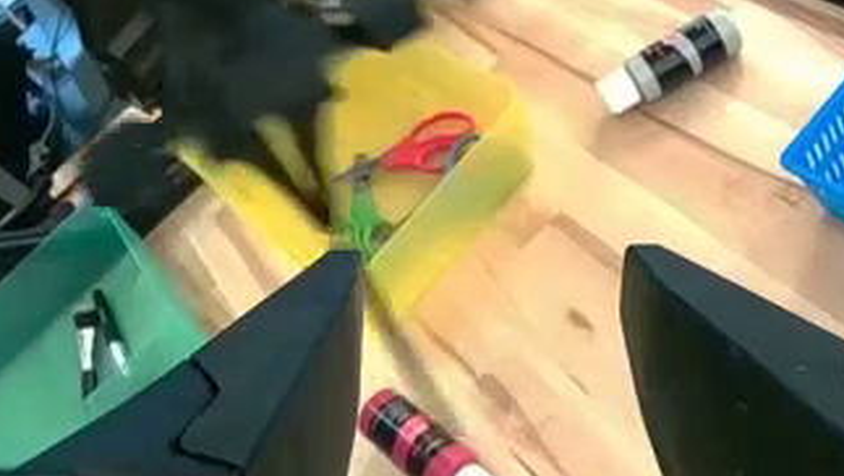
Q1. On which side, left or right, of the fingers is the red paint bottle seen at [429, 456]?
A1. Left.

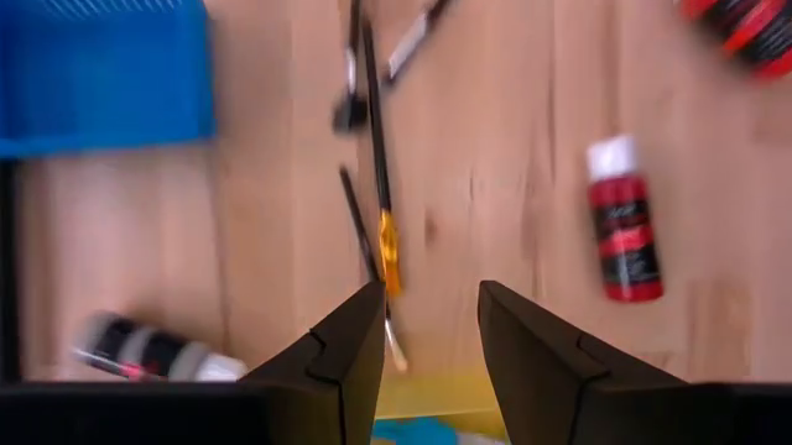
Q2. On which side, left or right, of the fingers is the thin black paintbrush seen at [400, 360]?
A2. Left.

